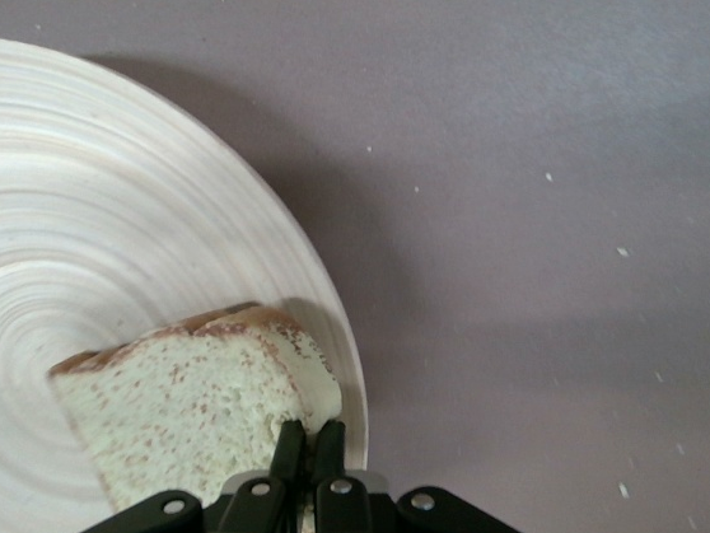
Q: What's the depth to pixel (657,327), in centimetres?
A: 21.0 centimeters
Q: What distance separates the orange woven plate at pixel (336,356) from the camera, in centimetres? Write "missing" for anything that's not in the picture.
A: missing
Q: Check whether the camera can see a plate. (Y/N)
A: Y
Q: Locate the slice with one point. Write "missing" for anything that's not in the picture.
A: (190,407)
